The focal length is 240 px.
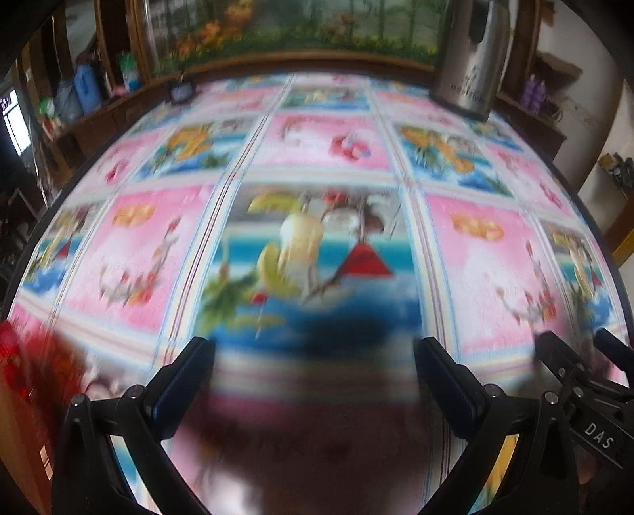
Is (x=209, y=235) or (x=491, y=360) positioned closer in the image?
(x=491, y=360)

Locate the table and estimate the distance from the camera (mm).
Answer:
(325, 139), 221 mm

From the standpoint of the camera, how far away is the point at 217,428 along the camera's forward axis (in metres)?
0.090

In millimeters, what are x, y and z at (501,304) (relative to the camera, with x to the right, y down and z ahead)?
(121, 24, 123)

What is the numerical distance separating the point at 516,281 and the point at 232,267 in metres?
0.197

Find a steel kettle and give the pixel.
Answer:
(468, 60)

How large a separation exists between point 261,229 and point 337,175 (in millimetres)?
79

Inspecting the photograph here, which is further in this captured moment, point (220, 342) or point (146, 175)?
point (146, 175)

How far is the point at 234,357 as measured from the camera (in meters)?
0.111

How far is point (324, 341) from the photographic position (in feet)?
0.380

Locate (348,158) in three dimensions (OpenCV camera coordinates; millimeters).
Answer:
(30, -98, 201)

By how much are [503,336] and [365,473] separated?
0.363 ft

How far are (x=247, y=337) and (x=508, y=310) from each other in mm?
161

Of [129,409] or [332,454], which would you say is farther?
[332,454]

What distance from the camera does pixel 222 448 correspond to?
85mm

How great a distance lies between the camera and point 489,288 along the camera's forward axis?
0.130m

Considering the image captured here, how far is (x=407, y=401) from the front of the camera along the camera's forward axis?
9.8 cm

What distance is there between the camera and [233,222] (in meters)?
0.159

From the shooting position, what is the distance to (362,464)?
82 millimetres
